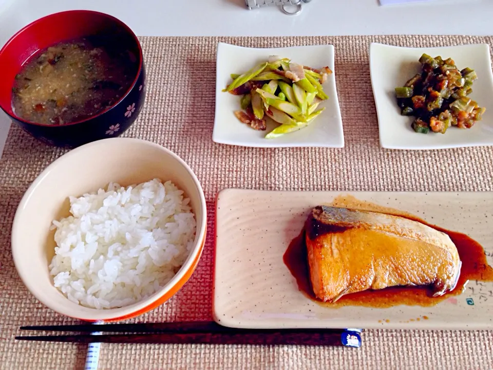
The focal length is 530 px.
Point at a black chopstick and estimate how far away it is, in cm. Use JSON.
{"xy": [192, 334], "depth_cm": 34.0}
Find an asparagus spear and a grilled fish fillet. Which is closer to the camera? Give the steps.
Asparagus spear: at (291, 127), depth: about 40.3 cm
Grilled fish fillet: at (376, 254), depth: about 35.0 cm
Depths: 35.0 < 40.3
Closer: grilled fish fillet
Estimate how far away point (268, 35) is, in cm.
46.7
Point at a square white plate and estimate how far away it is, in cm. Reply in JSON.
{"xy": [231, 103], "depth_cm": 41.9}
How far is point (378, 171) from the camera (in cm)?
40.1
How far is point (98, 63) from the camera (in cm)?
38.8
